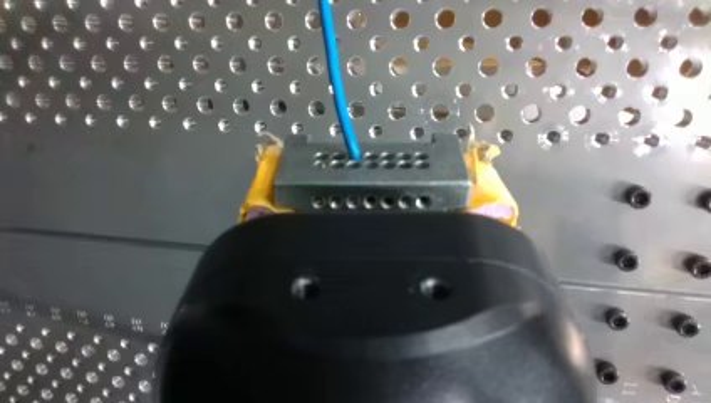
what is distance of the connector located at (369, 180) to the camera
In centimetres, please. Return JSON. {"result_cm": 10.6}
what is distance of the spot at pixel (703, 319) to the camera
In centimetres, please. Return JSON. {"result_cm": 23.3}
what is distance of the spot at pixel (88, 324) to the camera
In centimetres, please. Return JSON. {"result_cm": 32.2}
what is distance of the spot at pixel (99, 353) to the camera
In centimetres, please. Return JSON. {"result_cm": 32.6}
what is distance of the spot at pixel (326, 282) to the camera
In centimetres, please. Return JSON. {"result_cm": 7.1}
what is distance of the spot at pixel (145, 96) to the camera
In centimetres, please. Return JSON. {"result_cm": 26.6}
